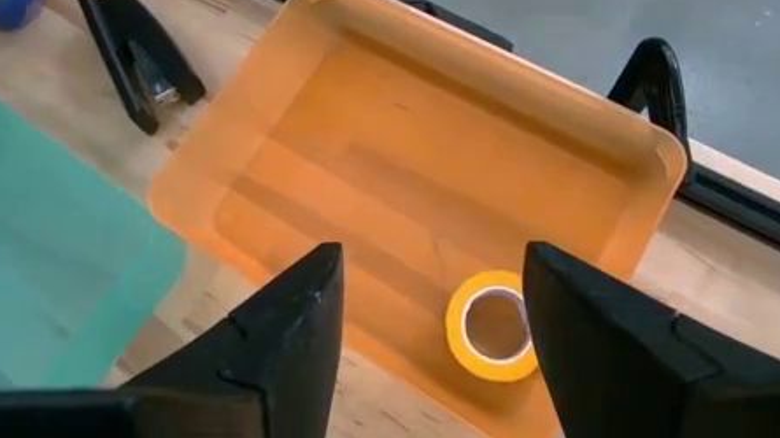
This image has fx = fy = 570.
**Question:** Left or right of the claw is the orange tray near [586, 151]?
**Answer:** right

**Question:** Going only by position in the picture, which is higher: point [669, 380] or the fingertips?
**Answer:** the fingertips

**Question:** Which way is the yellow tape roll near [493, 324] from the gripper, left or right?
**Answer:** right

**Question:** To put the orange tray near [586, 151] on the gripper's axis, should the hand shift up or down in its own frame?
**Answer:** down

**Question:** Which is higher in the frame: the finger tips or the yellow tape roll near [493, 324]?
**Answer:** the finger tips

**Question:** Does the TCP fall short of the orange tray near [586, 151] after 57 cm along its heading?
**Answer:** no

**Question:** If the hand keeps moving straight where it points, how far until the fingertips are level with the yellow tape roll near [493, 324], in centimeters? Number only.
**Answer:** 19.4

